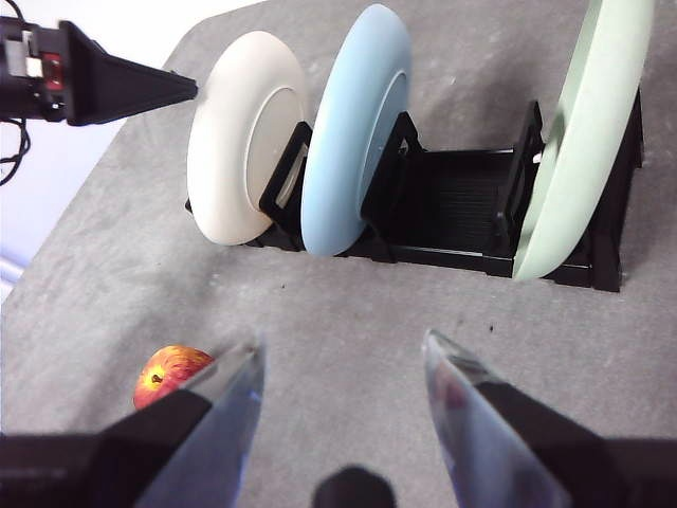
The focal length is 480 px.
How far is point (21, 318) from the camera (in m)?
0.71
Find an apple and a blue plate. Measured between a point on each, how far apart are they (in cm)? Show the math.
Apple: pixel (175, 364), depth ≈ 41.5 cm
Blue plate: pixel (365, 95), depth ≈ 30.2 cm
Offset across the image ≈ 25.4 cm
Depth offset = 41.5 − 30.2 = 11.3 cm
Total distance = √(offset across the image² + depth offset²) = √(25.4² + 11.3²) = 27.8 cm
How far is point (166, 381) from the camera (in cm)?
41.0
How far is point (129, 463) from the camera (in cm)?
6.2
